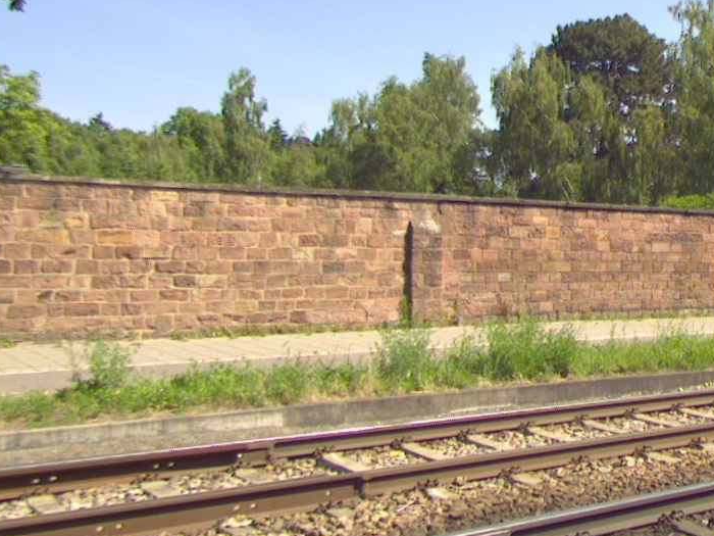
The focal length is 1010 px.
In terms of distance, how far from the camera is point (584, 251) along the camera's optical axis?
17909 millimetres

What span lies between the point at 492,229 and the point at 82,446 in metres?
10.1

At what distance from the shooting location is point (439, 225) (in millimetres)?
16425

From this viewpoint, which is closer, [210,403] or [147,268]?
[210,403]

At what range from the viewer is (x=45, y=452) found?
25.7 feet

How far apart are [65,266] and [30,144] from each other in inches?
2178

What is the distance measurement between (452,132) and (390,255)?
56.4 meters

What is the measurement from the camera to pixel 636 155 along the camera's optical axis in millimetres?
47278

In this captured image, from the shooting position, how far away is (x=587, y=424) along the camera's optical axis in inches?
359

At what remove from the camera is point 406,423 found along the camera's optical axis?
837cm

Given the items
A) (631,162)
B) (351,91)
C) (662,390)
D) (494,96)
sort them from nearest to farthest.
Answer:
(662,390) → (631,162) → (494,96) → (351,91)

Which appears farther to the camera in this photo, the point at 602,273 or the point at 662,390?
the point at 602,273

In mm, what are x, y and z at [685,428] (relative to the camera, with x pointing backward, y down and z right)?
(-7883, 1255, 2651)

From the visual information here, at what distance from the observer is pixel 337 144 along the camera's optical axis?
7477cm

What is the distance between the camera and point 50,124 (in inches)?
3046

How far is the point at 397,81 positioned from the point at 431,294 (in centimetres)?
5339

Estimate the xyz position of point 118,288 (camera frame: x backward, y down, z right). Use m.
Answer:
(-14.20, 0.26, -2.99)

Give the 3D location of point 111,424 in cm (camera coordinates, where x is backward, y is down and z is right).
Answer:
(-812, 112, -176)

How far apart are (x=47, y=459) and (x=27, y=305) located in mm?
6256

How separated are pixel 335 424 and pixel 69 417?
206cm

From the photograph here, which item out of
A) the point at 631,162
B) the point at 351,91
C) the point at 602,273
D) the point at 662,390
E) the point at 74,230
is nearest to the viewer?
the point at 662,390

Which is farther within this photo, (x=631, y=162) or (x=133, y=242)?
(x=631, y=162)

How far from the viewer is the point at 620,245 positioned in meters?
18.3
